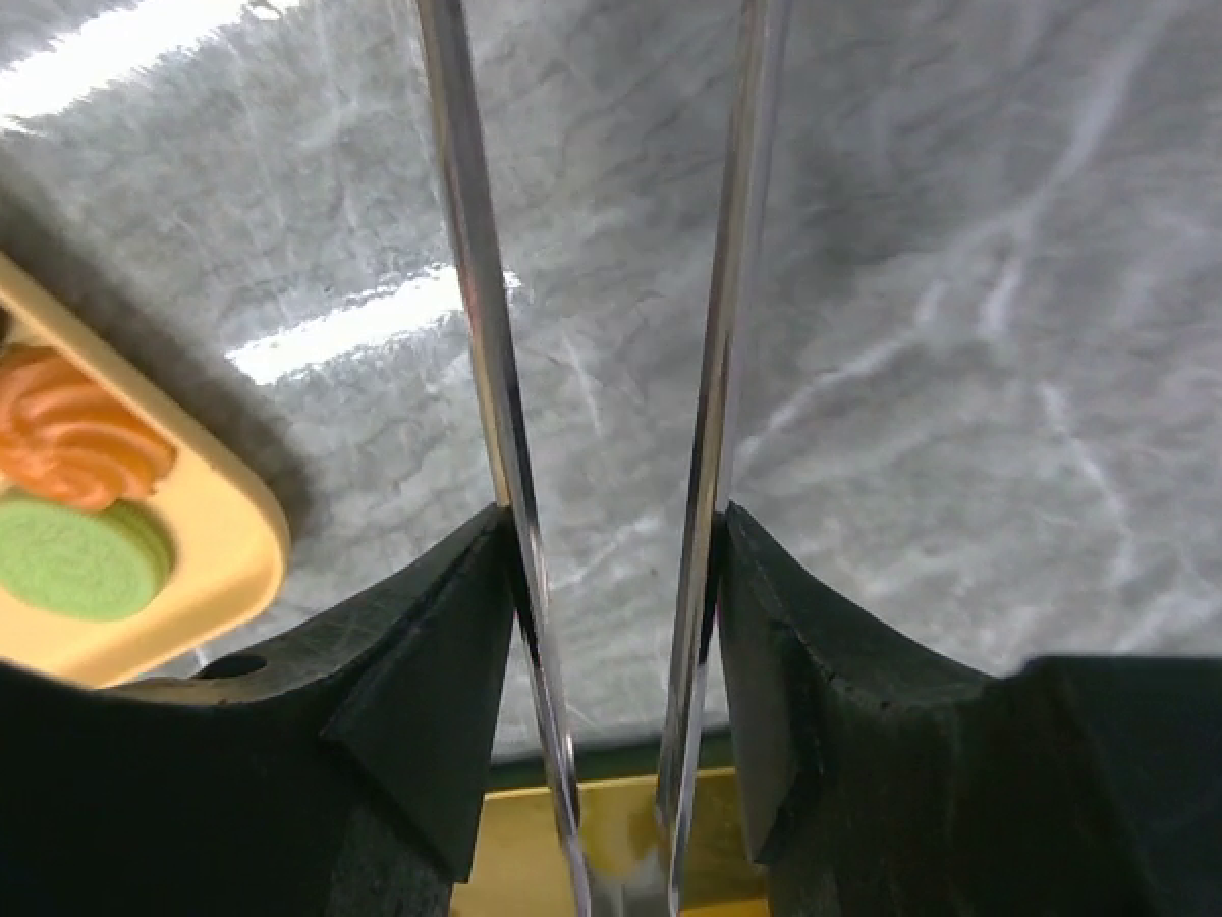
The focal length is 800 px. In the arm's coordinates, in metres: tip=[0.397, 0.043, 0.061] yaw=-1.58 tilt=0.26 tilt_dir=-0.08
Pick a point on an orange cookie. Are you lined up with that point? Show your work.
Orange cookie: pixel (53, 433)
Going straight down, the gripper lands at: (617, 385)
Error right in the image ≈ -0.122 m
Error up in the image ≈ 0.002 m
Image right, in the arm's axes = (cos(yaw), sin(yaw)) = (cos(-1.58), sin(-1.58)) = (-0.009, -1.000)
Image up, in the arm's axes = (-sin(yaw), cos(yaw)) = (1.000, -0.009)
Move = error right × image right + error up × image up = -0.122 × (-0.009, -1.000) + 0.002 × (1.000, -0.009) = (0.003, 0.122) m
Target = tip + move = (0.397, 0.043) + (0.003, 0.122) = (0.400, 0.165) m
Length of the move = √(0.003² + 0.122²) = 0.122 m
Lined up (within 0.02 m)? 0.122 ≥ 0.02, so no
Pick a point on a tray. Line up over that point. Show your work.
Tray: pixel (216, 510)
Going straight down, the gripper lands at: (617, 385)
Error right in the image ≈ -0.102 m
Error up in the image ≈ -0.032 m
Image right, in the arm's axes = (cos(yaw), sin(yaw)) = (cos(-1.58), sin(-1.58)) = (-0.009, -1.000)
Image up, in the arm's axes = (-sin(yaw), cos(yaw)) = (1.000, -0.009)
Move = error right × image right + error up × image up = -0.102 × (-0.009, -1.000) + (-0.032) × (1.000, -0.009) = (-0.031, 0.102) m
Target = tip + move = (0.397, 0.043) + (-0.031, 0.102) = (0.366, 0.145) m
Length of the move = √((-0.031)² + 0.102²) = 0.107 m
Lined up before the move (within 0.02 m)? 0.107 ≥ 0.02, so no
